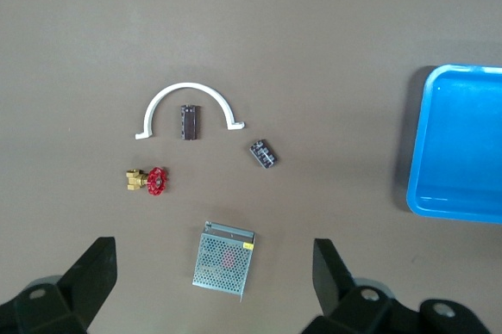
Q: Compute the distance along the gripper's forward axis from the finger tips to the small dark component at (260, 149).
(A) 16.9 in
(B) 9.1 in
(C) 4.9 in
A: A
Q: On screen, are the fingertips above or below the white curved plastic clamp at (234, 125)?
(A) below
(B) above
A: A
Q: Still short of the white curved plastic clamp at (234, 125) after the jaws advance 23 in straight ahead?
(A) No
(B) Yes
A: A
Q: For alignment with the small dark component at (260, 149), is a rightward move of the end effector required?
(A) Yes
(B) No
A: A
